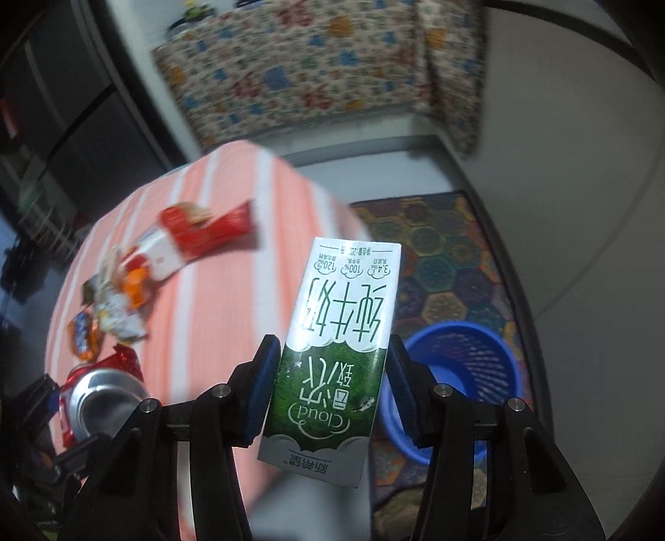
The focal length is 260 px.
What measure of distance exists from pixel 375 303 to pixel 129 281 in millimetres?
292

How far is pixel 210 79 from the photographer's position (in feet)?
2.232

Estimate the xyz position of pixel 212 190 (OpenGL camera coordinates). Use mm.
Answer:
(-195, 141, -377)

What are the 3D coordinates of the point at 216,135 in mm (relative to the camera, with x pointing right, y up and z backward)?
(-488, 606, -908)

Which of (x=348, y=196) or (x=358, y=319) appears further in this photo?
(x=348, y=196)

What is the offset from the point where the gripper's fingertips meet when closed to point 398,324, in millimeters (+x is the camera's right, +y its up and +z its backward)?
(197, -103, -580)

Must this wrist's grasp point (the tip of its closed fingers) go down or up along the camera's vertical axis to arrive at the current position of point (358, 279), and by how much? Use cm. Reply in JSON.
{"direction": "up", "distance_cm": 3.5}

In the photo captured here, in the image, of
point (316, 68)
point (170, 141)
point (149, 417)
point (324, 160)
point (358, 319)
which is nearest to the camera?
point (149, 417)

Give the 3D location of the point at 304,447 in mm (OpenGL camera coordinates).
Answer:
(-11, -73, -91)

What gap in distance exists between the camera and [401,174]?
1017 millimetres

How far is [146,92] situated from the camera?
0.601 meters

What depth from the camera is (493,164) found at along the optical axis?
23.11 inches

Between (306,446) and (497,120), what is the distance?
2.564 feet

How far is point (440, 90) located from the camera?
651 millimetres

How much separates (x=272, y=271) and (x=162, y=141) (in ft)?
3.404

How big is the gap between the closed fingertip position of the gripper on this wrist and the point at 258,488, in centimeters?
16.8

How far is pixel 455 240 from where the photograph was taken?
2.642 ft

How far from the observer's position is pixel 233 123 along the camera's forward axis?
0.870 m

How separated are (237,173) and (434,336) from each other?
1.502ft

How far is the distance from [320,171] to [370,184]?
25.9 centimetres

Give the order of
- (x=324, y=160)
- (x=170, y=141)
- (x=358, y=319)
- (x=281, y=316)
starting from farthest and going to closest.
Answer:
(x=324, y=160) → (x=170, y=141) → (x=281, y=316) → (x=358, y=319)

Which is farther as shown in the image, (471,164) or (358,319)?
(471,164)

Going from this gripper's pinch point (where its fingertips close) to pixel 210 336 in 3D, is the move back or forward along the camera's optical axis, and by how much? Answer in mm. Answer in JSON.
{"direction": "forward", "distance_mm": 112}

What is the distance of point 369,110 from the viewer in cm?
87.4

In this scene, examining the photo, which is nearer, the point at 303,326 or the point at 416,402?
the point at 416,402

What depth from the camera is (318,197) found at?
32.6cm

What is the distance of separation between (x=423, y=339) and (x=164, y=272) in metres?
0.434
